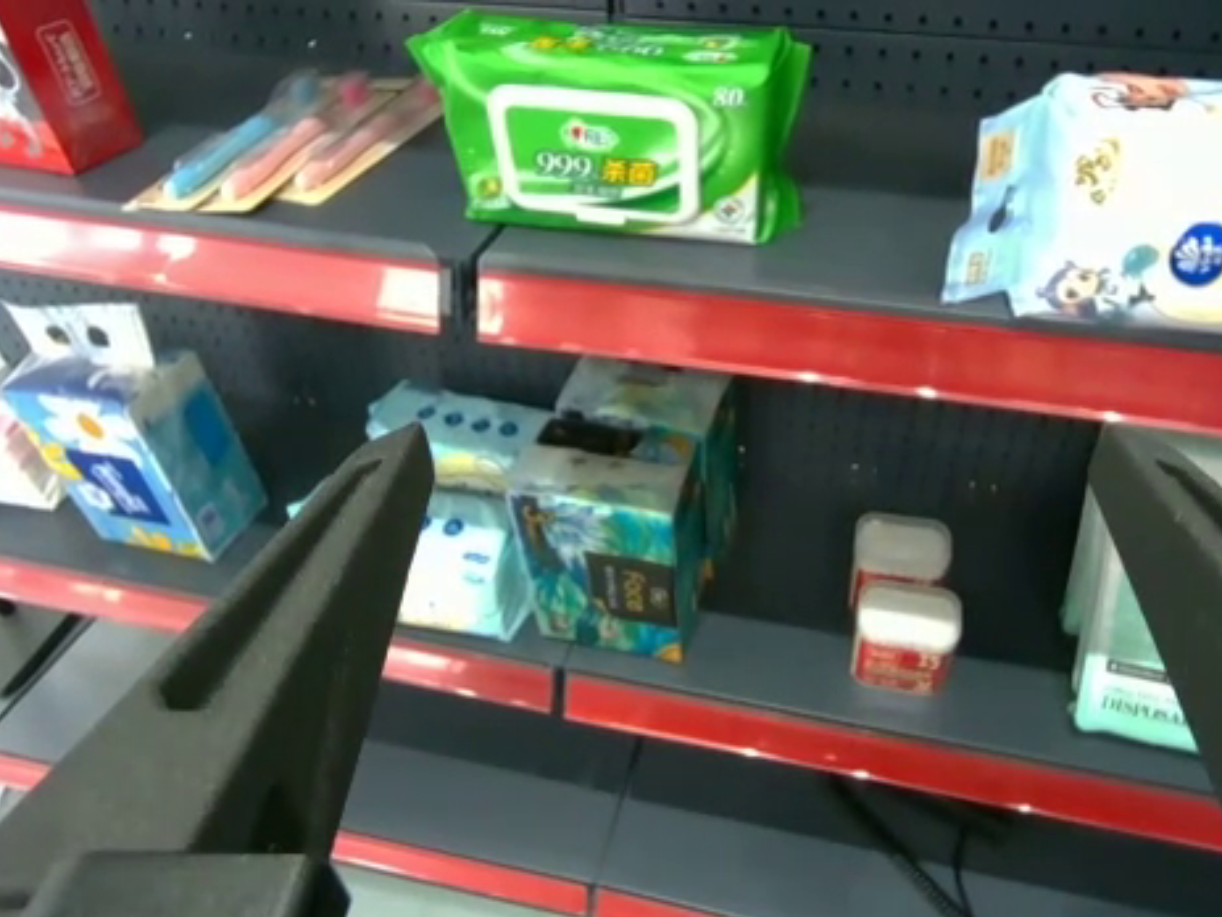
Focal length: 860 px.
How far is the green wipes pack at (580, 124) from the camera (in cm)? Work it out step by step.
Physical size: about 18.6 cm
Opposite edges: (447, 117), (789, 137)
Size in the image = sqrt((789 - 447)^2 + (137 - 117)^2) = 343 px
Distance from the camera = focal length * physical size / size in the image = 860 * 18.6 / 343 = 46.6 cm
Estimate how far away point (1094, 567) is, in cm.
71.1
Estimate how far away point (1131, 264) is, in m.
0.40
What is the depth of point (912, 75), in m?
0.62
